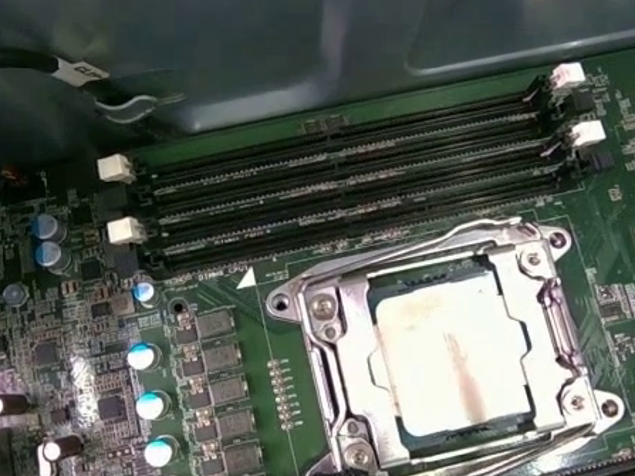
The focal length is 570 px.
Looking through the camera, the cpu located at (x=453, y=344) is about 17.1 cm away.
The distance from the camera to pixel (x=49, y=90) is 15.3 cm.
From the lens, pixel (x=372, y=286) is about 18.1 cm away.
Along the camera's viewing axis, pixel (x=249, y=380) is 17.3 cm out.
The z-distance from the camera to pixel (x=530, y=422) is 16.8 cm.
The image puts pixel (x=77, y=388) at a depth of 17.0 cm.
